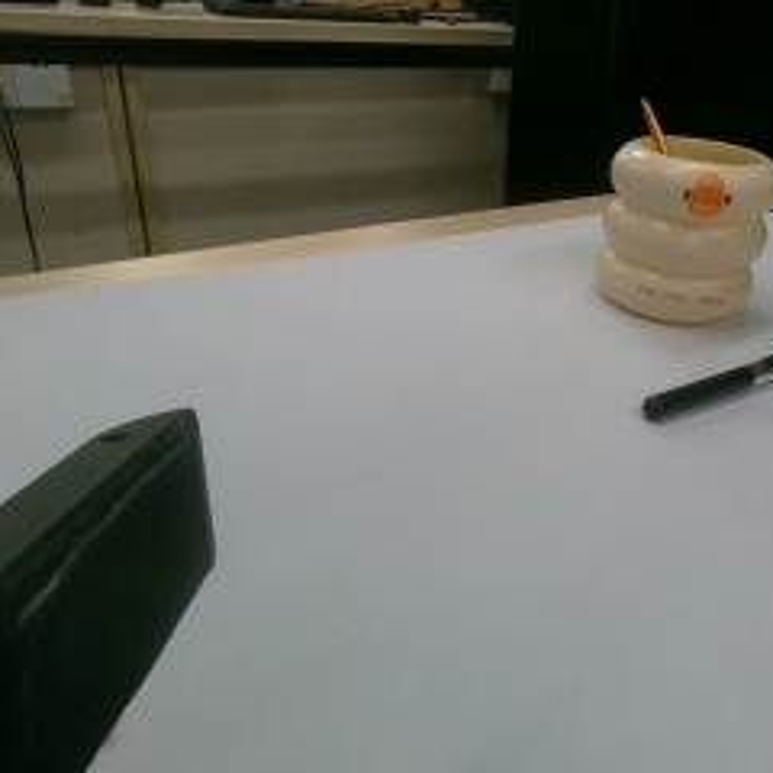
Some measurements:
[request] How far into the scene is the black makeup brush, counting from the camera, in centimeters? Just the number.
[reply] 36.5
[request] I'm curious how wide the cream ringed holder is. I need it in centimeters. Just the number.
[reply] 9.5
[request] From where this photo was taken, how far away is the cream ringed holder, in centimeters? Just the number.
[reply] 40.7
